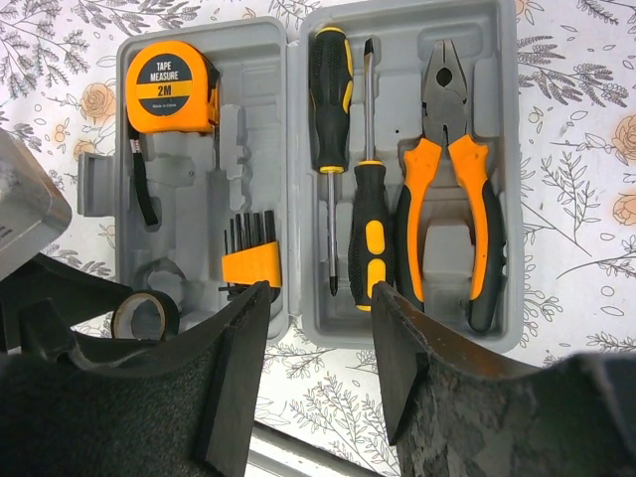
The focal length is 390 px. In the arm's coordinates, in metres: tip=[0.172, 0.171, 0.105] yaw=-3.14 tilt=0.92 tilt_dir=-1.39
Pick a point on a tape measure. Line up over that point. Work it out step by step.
Tape measure: pixel (171, 79)
Going straight down, the gripper lands at: (351, 279)
Offset right in the image ~ -0.115 m
Offset up in the image ~ 0.127 m
Image right, in the arm's axes = (cos(yaw), sin(yaw)) = (cos(-3.14), sin(-3.14)) = (-1.000, -0.002)
Image up, in the arm's axes = (-sin(yaw), cos(yaw)) = (0.002, -1.000)
Move = offset right * image right + offset up * image up = -0.115 * (-1.000, -0.002) + 0.127 * (0.002, -1.000) = (0.115, -0.127) m
Goal = tip + move = (0.172, 0.171) + (0.115, -0.127) = (0.287, 0.044) m
Distance to move = sqrt(0.115**2 + (-0.127)**2) = 0.171 m
Lined up before the move (within 0.02 m)? 0.171 >= 0.02, so no
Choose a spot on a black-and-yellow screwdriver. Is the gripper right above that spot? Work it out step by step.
Black-and-yellow screwdriver: pixel (330, 55)
Going straight down, the gripper lands at: (351, 279)
Offset right in the image ~ -0.011 m
Offset up in the image ~ 0.129 m
Image right, in the arm's axes = (cos(yaw), sin(yaw)) = (cos(-3.14), sin(-3.14)) = (-1.000, -0.002)
Image up, in the arm's axes = (-sin(yaw), cos(yaw)) = (0.002, -1.000)
Move = offset right * image right + offset up * image up = -0.011 * (-1.000, -0.002) + 0.129 * (0.002, -1.000) = (0.011, -0.129) m
Goal = tip + move = (0.172, 0.171) + (0.011, -0.129) = (0.183, 0.042) m
Distance to move = sqrt(0.011**2 + (-0.129)**2) = 0.129 m
Lined up (within 0.02 m)? 0.129 >= 0.02, so no
